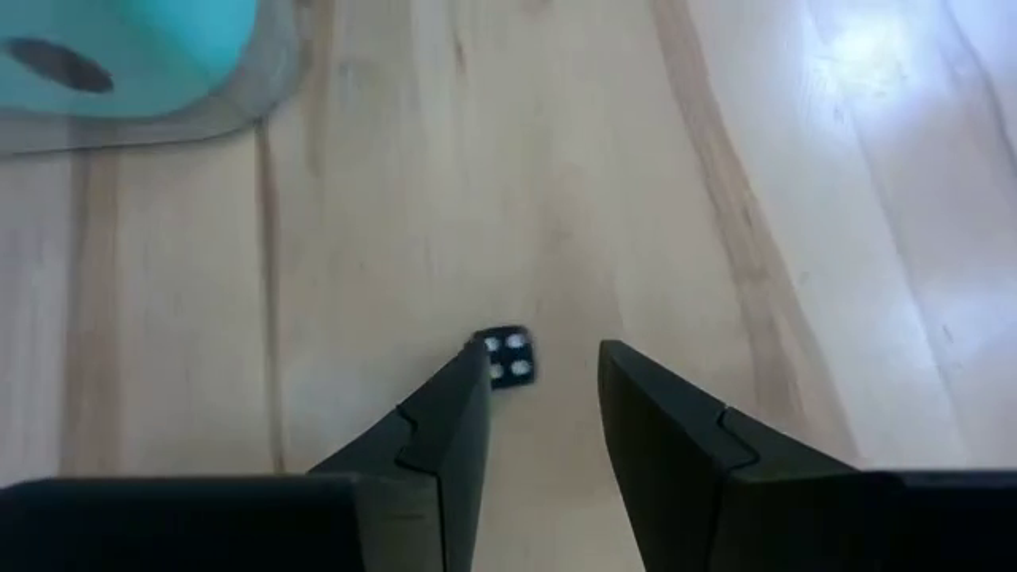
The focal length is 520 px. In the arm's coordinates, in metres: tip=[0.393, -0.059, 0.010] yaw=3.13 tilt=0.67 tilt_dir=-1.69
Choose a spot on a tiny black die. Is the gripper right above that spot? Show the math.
Tiny black die: pixel (509, 361)
Spot straight below the gripper: (539, 385)
Offset right in the picture: about -0.009 m
Offset up in the picture: about 0.004 m
Picture right, in the arm's axes = (cos(yaw), sin(yaw)) = (cos(3.13), sin(3.13)) = (-1.000, 0.012)
Picture up, in the arm's axes = (-sin(yaw), cos(yaw)) = (-0.012, -1.000)
Move = offset right * picture right + offset up * picture up = -0.009 * (-1.000, 0.012) + 0.004 * (-0.012, -1.000) = (0.009, -0.004) m
Goal = tip + move = (0.393, -0.059) + (0.009, -0.004) = (0.402, -0.063) m
Distance to move = sqrt(0.009^2 + (-0.004)^2) = 0.010 m
Lined up (within 0.02 m)? 0.010 < 0.02, so yes
